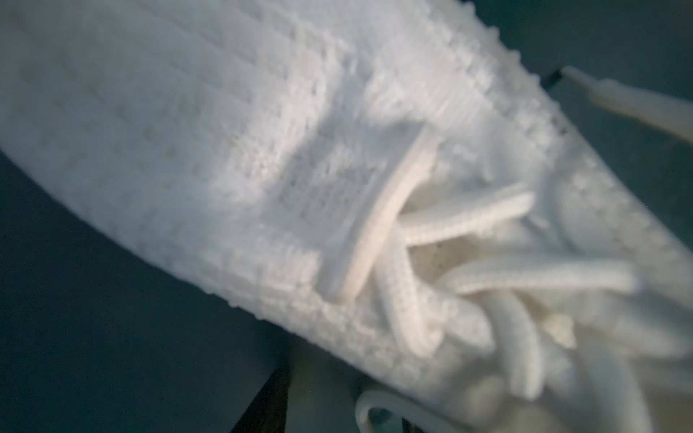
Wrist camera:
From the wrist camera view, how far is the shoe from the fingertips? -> roughly 78 mm
